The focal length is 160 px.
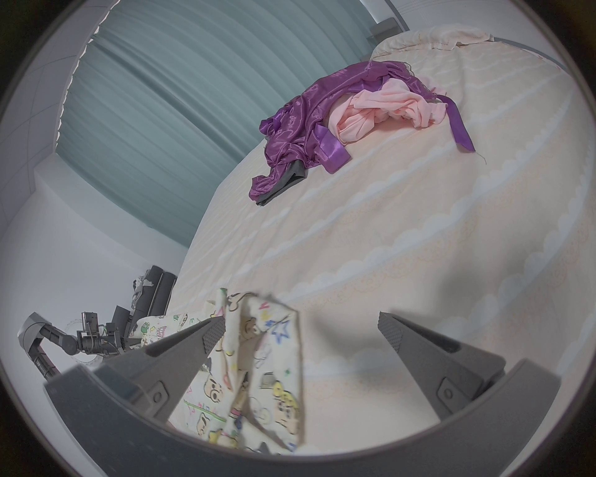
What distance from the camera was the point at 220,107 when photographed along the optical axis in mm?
1011

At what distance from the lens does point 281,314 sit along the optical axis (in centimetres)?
15.5

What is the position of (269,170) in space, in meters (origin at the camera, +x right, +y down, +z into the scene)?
(-0.087, -0.210, 0.469)

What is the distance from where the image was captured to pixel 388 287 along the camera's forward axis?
0.365ft

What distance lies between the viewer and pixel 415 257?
0.353 ft

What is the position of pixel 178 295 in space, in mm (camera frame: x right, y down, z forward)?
(-453, 213, 505)

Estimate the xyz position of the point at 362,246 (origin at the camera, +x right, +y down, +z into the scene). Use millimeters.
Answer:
(61, 6, 146)

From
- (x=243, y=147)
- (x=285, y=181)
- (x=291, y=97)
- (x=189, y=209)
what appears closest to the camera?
(x=285, y=181)

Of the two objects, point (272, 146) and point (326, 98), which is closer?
point (326, 98)

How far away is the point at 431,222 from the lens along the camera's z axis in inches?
4.33

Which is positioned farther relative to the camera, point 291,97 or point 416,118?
point 291,97

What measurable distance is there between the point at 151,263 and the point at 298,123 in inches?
87.47

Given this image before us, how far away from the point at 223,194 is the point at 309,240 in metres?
0.83

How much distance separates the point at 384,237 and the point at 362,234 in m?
0.02

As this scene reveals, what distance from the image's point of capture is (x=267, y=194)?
13.39 inches

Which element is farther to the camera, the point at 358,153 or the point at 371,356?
the point at 358,153

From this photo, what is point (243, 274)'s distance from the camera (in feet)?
0.86

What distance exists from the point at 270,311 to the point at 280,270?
0.06 meters

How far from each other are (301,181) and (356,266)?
0.21 m

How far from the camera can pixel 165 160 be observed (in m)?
1.22

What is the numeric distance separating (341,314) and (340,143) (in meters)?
0.23

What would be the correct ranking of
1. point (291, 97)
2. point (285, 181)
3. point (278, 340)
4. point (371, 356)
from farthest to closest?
point (291, 97)
point (285, 181)
point (278, 340)
point (371, 356)

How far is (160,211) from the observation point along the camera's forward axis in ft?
5.25
